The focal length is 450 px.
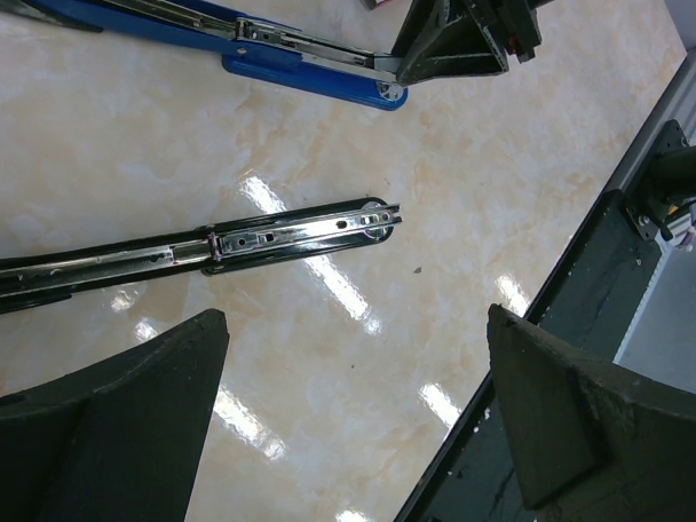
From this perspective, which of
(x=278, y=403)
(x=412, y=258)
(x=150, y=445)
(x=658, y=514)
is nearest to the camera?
(x=658, y=514)

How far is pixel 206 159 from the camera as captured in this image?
293mm

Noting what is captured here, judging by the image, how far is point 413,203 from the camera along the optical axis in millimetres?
378

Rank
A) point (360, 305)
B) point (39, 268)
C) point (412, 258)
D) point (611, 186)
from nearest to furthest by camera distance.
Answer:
point (39, 268) < point (360, 305) < point (412, 258) < point (611, 186)

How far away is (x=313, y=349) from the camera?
0.321 meters

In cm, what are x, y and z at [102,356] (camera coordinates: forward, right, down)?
(25.4, -14.0, 5.5)

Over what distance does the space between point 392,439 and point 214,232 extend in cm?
20.9

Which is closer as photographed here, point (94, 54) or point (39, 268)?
point (39, 268)

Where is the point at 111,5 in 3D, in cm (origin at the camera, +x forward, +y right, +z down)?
(24.9, -13.3, -14.3)

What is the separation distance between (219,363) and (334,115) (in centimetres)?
25.1

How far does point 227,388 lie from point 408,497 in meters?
0.175

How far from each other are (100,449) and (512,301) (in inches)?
15.90

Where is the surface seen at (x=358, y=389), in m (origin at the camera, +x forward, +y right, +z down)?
(0.337, 0.008, 0.097)

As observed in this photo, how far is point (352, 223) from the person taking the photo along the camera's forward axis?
315 millimetres

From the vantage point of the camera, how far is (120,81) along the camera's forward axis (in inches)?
10.68

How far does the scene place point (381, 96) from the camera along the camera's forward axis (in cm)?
35.9

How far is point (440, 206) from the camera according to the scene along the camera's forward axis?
39.2cm

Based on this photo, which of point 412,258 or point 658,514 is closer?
point 658,514

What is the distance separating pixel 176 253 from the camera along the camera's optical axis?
262 millimetres

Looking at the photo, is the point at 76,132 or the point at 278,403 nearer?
the point at 76,132

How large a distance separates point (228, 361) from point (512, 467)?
28.2 centimetres

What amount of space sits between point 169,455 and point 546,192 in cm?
45.7

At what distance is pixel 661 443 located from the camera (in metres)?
0.061
